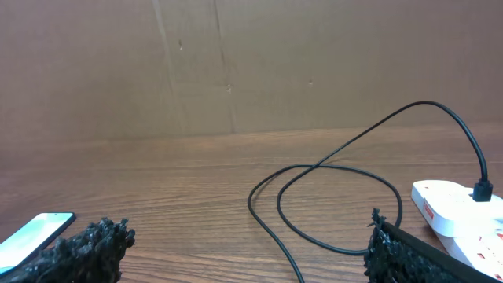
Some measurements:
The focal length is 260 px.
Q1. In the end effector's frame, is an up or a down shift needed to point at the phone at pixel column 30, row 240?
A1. For pointing at the phone at pixel column 30, row 240, the required vertical shift in the tool frame is down.

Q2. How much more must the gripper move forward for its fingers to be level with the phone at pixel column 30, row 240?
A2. Close to 20.7 centimeters.

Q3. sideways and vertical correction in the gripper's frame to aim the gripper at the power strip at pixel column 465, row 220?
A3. It's 21.9 centimeters to the right and 10.9 centimeters down.

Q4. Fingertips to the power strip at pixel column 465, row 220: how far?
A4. roughly 27.7 centimeters

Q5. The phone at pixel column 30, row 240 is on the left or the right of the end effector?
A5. Confirmed: left.

